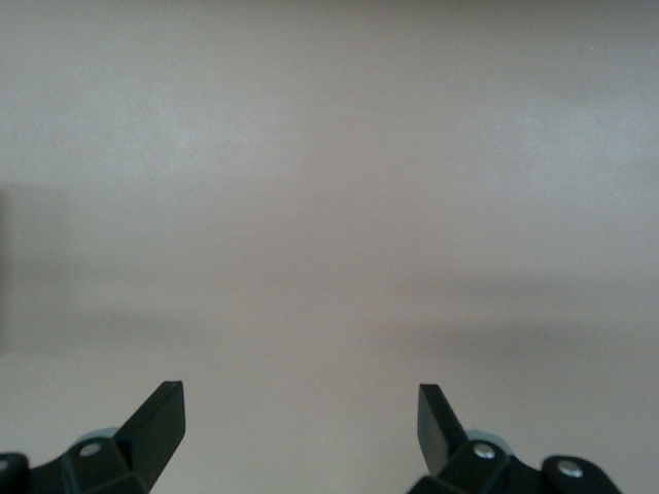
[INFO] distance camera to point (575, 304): 558 millimetres
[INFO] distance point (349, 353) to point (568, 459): 491 millimetres
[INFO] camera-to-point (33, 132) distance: 547 millimetres
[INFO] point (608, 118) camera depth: 522 millimetres
